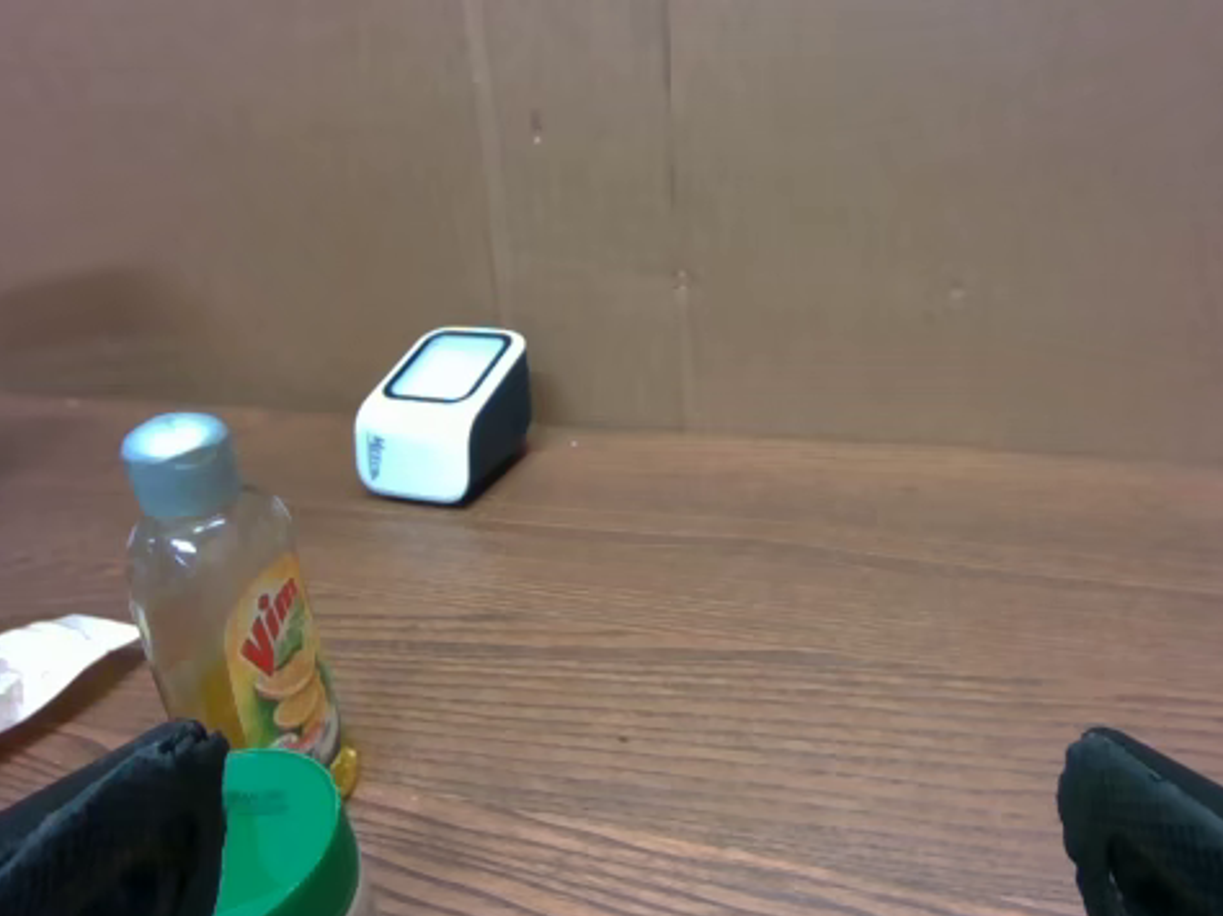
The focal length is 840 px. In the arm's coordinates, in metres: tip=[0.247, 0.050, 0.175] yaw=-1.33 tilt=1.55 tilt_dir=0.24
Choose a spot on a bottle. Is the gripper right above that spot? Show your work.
Bottle: at (220, 602)
Spot straight below the gripper: below the picture
Offset right in the picture ≈ -0.150 m
Offset up in the picture ≈ 0.155 m
Picture right, in the arm's axes = (cos(yaw), sin(yaw)) = (cos(-1.33), sin(-1.33)) = (0.238, -0.971)
Picture up, in the arm's axes = (-sin(yaw), cos(yaw)) = (0.971, 0.238)
Move = offset right × picture right + offset up × picture up = -0.150 × (0.238, -0.971) + 0.155 × (0.971, 0.238) = (0.115, 0.183) m
Goal = tip + move = (0.247, 0.050) + (0.115, 0.183) = (0.362, 0.233) m
Length of the move = √(0.115² + 0.183²) = 0.216 m
Lined up (within 0.02 m)? 0.216 ≥ 0.02, so no
